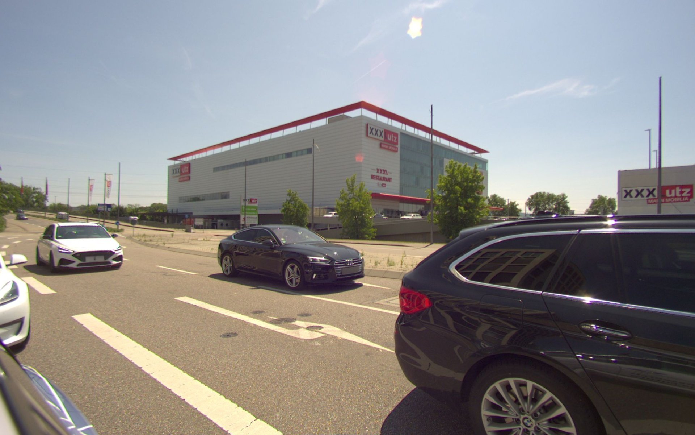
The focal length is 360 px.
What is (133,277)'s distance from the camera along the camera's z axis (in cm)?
969

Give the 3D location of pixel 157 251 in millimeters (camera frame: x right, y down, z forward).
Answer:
(-10022, 1871, 19593)

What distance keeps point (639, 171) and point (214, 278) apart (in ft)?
113

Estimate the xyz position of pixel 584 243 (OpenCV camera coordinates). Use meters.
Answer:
(1.40, 0.15, 2.08)

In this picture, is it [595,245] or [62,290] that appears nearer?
[595,245]

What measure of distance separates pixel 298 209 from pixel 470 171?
24729mm

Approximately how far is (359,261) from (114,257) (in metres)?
8.63

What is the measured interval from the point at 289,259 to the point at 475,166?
29590 millimetres

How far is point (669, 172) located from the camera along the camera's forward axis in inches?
1104

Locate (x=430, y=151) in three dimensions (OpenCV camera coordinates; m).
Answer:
(7.54, -5.31, 30.60)

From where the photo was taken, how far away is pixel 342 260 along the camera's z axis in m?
7.66

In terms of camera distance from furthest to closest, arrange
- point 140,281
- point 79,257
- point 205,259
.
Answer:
point 205,259 > point 79,257 > point 140,281

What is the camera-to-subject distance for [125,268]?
11793 millimetres

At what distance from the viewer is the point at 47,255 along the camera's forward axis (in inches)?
433

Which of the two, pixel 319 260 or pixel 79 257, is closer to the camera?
pixel 319 260

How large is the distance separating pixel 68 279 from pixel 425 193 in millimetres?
31126

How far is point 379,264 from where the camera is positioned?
36.8 feet

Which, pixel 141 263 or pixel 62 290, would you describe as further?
pixel 141 263

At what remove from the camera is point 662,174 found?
28.4 metres

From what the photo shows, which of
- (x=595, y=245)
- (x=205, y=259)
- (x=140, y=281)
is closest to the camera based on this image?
(x=595, y=245)

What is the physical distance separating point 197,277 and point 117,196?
6174cm

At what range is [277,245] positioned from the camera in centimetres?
845

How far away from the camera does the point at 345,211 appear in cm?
4404
